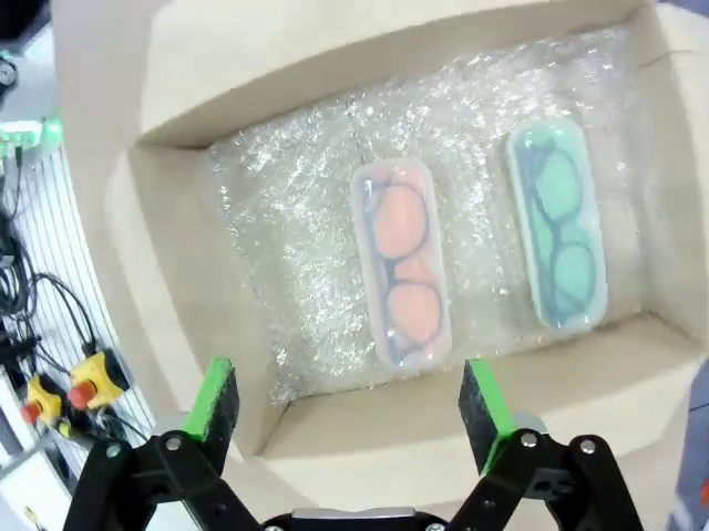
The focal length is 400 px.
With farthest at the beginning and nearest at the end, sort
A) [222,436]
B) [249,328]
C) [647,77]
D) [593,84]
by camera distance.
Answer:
[249,328], [593,84], [647,77], [222,436]

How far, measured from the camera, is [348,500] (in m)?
0.281

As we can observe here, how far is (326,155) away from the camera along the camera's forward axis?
0.307 metres

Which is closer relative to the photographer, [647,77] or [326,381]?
[647,77]

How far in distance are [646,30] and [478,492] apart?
0.285 metres

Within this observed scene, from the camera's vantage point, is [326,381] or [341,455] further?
[326,381]

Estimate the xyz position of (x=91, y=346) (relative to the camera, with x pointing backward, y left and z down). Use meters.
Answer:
(-0.587, 0.465, 0.130)

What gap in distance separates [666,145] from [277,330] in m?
0.348

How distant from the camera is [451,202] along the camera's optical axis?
302 millimetres

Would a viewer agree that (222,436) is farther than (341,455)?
No

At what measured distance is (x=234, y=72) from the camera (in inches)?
8.55

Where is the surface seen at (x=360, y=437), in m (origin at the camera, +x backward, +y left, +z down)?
(-0.281, -0.004, 0.123)

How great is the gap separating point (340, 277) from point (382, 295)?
38mm

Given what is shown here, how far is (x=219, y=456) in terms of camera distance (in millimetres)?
108

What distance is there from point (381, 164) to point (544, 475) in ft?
0.847

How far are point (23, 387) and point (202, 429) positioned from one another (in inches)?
36.27

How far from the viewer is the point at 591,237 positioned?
0.865 feet

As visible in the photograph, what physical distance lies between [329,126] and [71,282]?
568 mm

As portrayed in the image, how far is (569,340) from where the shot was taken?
0.302 meters

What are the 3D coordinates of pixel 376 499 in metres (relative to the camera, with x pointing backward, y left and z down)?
(-0.279, -0.016, 0.178)

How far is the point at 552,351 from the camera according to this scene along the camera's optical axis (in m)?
0.298

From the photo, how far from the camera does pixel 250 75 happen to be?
213 millimetres

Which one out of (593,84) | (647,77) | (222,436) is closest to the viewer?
(222,436)
